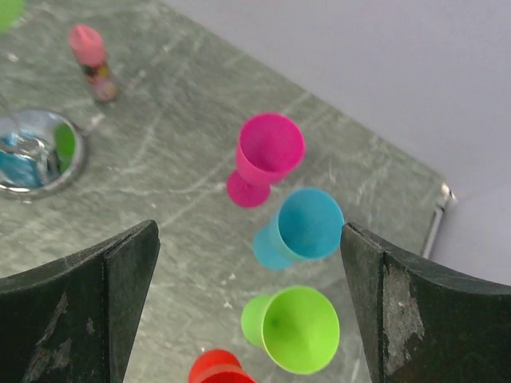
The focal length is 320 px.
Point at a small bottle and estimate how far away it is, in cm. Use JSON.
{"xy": [85, 41], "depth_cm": 41.5}
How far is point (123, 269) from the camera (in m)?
0.107
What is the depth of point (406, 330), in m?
0.086
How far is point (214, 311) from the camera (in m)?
0.459
